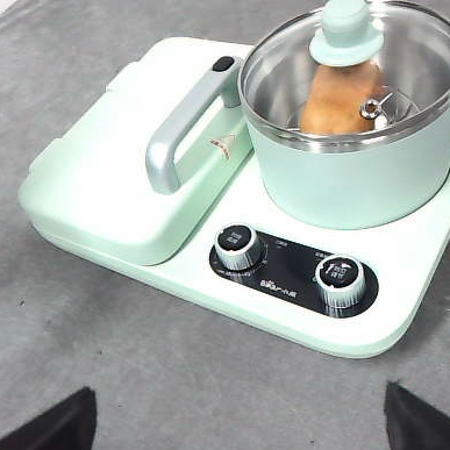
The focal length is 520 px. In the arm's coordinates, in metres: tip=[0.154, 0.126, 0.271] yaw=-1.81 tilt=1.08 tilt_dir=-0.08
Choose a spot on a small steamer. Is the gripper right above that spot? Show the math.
Small steamer: pixel (359, 176)
Spot straight below the gripper: below the picture
Offset right in the picture ≈ 0.046 m
Offset up in the picture ≈ 0.224 m
Picture right, in the arm's axes = (cos(yaw), sin(yaw)) = (cos(-1.81), sin(-1.81)) = (-0.237, -0.972)
Picture up, in the arm's axes = (-sin(yaw), cos(yaw)) = (0.972, -0.237)
Move = offset right × picture right + offset up × picture up = 0.046 × (-0.237, -0.972) + 0.224 × (0.972, -0.237) = (0.207, -0.098) m
Goal = tip + move = (0.154, 0.126) + (0.207, -0.098) = (0.361, 0.028) m
Distance to move = √(0.207² + (-0.098)²) = 0.229 m
Lined up (within 0.02 m)? 0.229 ≥ 0.02, so no
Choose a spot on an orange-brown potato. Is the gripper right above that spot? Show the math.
Orange-brown potato: pixel (337, 99)
Spot straight below the gripper: below the picture
Offset right in the picture ≈ 0.041 m
Offset up in the picture ≈ 0.272 m
Picture right, in the arm's axes = (cos(yaw), sin(yaw)) = (cos(-1.81), sin(-1.81)) = (-0.237, -0.972)
Picture up, in the arm's axes = (-sin(yaw), cos(yaw)) = (0.972, -0.237)
Move = offset right × picture right + offset up × picture up = 0.041 × (-0.237, -0.972) + 0.272 × (0.972, -0.237) = (0.255, -0.104) m
Goal = tip + move = (0.154, 0.126) + (0.255, -0.104) = (0.409, 0.022) m
Distance to move = √(0.255² + (-0.104)²) = 0.275 m
Lined up (within 0.02 m)? 0.275 ≥ 0.02, so no
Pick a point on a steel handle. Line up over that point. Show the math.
Steel handle: pixel (184, 123)
Spot straight below the gripper: below the picture
Offset right in the picture ≈ -0.077 m
Offset up in the picture ≈ 0.298 m
Picture right, in the arm's axes = (cos(yaw), sin(yaw)) = (cos(-1.81), sin(-1.81)) = (-0.237, -0.972)
Picture up, in the arm's axes = (-sin(yaw), cos(yaw)) = (0.972, -0.237)
Move = offset right × picture right + offset up × picture up = -0.077 × (-0.237, -0.972) + 0.298 × (0.972, -0.237) = (0.308, 0.004) m
Goal = tip + move = (0.154, 0.126) + (0.308, 0.004) = (0.462, 0.130) m
Distance to move = √(0.308² + 0.004²) = 0.308 m
Lined up to begin with (within 0.02 m)? 0.308 ≥ 0.02, so no
